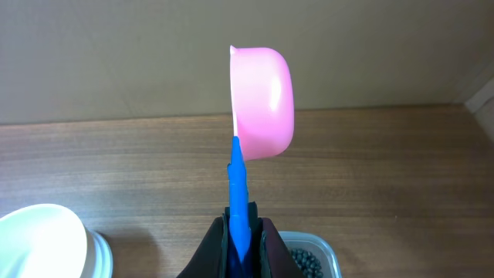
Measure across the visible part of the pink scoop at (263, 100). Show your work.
Physical size ~ 3.1 cm
Endpoints: (232, 103), (292, 99)
Size in the image = sqrt((292 - 232)**2 + (103 - 99)**2) = 60 px
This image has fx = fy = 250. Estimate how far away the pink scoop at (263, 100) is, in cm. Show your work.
Distance = focal length * physical size / size in the image = 250 * 3.1 / 60 = 12.9 cm
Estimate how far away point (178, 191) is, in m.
0.47
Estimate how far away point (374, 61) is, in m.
0.48
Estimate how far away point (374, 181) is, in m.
0.47
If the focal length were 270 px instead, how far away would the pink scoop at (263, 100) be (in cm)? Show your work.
Distance = focal length * physical size / size in the image = 270 * 3.1 / 60 = 13.9 cm
